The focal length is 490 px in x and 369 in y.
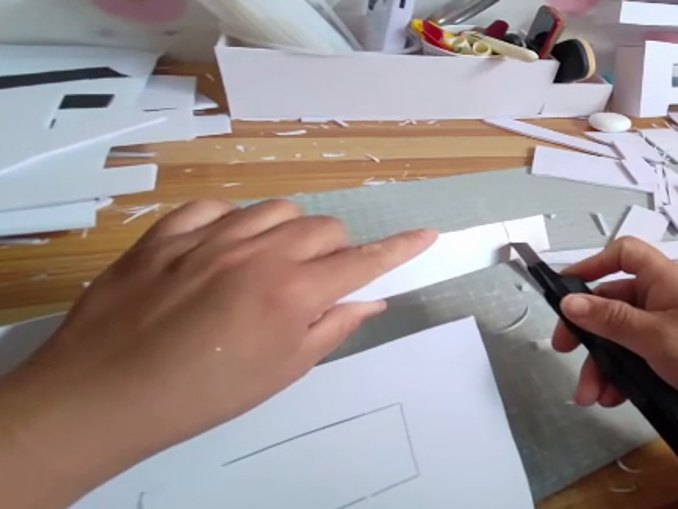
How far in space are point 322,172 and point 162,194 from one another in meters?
0.106

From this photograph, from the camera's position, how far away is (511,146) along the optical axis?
0.478 metres

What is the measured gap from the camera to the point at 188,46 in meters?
0.603

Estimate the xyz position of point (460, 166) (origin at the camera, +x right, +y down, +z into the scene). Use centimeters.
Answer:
(9.8, -10.1, 45.9)

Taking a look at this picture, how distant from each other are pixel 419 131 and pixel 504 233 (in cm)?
27.3

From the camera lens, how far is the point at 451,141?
1.617 feet

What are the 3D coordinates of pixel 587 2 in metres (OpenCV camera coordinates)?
(0.269, -0.406, 0.489)

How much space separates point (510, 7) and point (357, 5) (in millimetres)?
173

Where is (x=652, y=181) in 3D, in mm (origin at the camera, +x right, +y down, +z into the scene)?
(283, -77, 413)

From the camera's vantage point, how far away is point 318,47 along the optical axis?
0.447m

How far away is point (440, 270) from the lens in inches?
10.87

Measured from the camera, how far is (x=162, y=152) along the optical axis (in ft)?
1.611

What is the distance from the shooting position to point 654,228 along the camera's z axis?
375 millimetres

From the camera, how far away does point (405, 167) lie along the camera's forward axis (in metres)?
0.462

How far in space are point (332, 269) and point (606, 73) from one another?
0.526 m

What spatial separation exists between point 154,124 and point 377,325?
26.9 cm

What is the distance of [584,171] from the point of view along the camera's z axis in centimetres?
43.4
